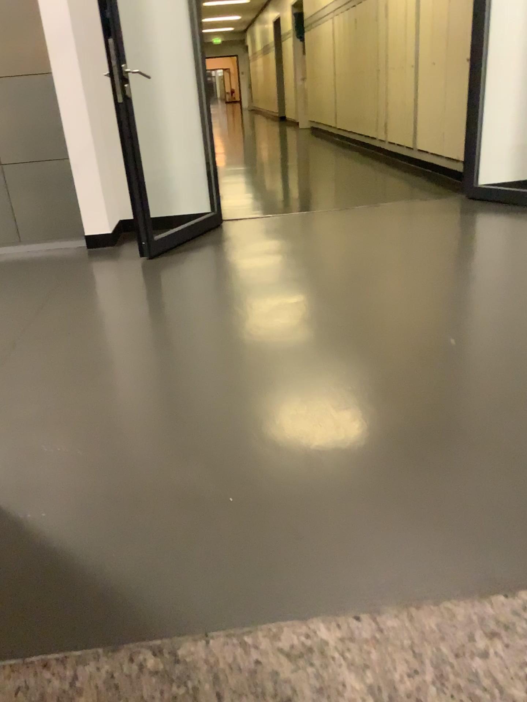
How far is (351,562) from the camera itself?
1220 mm

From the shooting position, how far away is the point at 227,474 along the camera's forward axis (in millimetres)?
1539

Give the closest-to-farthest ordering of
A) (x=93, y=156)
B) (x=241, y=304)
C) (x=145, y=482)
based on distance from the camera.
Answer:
(x=145, y=482)
(x=241, y=304)
(x=93, y=156)

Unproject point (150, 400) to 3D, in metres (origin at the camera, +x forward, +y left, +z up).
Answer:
(1.93, 0.37, -0.19)

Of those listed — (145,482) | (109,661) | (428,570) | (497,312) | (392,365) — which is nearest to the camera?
(109,661)

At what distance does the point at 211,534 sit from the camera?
133 cm

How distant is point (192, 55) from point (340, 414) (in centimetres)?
311

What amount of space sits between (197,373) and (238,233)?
6.84 ft

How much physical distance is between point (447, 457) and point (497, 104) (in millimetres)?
3631

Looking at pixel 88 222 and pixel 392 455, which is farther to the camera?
pixel 88 222

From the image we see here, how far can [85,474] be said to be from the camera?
1577mm

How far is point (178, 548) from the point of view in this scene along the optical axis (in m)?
1.29

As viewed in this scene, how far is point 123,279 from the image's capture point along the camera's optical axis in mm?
3221

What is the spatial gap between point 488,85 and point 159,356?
341 cm

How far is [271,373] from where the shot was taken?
81.1 inches

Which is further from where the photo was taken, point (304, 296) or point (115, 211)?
point (115, 211)

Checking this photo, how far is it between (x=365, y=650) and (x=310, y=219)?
3534 mm

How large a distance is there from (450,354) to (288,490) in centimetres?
95

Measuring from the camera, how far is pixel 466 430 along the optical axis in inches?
64.7

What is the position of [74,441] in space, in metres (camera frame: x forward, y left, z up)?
(1.73, 0.56, -0.29)

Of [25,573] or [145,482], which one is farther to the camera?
[145,482]

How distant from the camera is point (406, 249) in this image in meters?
3.38

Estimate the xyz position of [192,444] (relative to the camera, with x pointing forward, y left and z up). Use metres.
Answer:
(1.68, 0.20, -0.29)
